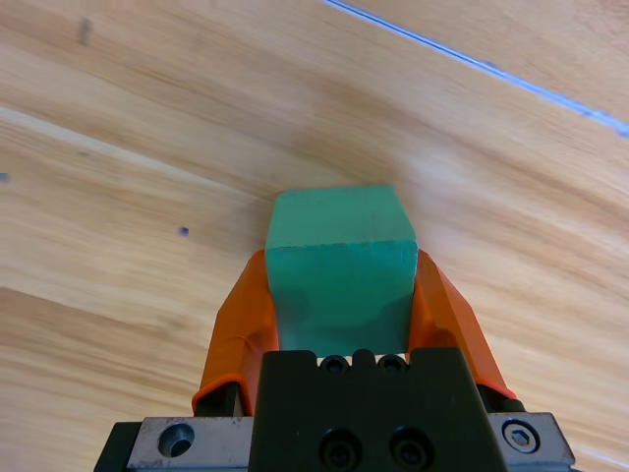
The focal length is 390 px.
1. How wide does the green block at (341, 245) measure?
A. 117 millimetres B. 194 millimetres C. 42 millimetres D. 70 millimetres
C
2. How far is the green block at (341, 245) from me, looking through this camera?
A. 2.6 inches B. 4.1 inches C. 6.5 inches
B
